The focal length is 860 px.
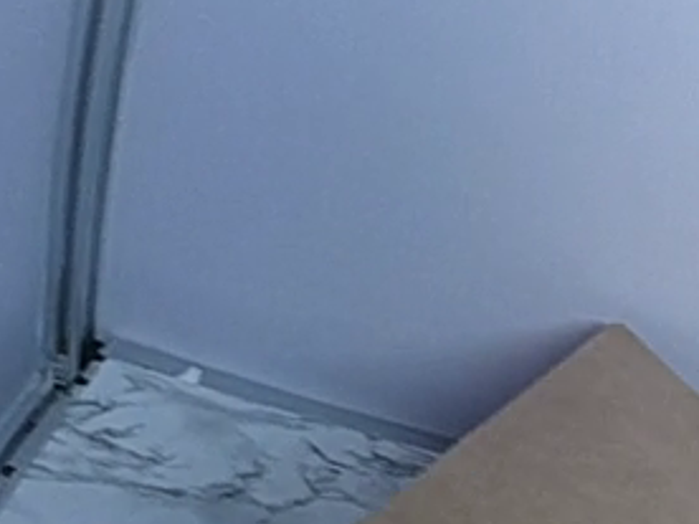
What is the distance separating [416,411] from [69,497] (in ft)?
0.816

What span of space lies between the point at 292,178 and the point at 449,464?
0.237 meters

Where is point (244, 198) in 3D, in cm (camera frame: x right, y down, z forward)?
(-6.7, -4.0, 54.5)

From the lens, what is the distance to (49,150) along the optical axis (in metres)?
0.517

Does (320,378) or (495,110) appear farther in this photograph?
(320,378)

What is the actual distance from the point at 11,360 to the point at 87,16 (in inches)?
8.81

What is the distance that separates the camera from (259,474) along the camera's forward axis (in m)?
0.501

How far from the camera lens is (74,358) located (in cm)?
58.6

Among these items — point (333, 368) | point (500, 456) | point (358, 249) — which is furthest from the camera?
point (333, 368)

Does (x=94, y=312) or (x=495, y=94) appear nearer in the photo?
(x=495, y=94)

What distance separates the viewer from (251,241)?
0.557 meters

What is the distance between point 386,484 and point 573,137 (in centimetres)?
23.9

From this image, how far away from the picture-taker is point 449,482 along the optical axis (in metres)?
0.345

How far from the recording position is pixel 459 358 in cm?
56.5

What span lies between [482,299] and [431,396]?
0.272 feet

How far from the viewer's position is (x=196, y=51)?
51.1 centimetres

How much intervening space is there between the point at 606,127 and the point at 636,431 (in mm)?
183

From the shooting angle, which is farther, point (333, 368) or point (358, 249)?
point (333, 368)

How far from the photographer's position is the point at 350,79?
501 millimetres

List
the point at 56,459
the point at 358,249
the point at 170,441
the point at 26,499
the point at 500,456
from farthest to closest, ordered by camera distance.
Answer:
1. the point at 358,249
2. the point at 170,441
3. the point at 56,459
4. the point at 26,499
5. the point at 500,456

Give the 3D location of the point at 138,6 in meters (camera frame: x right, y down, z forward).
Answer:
(-0.134, -0.154, 0.503)

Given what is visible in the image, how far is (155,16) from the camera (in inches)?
19.94

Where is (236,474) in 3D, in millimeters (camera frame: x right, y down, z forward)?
(-69, 124, 495)
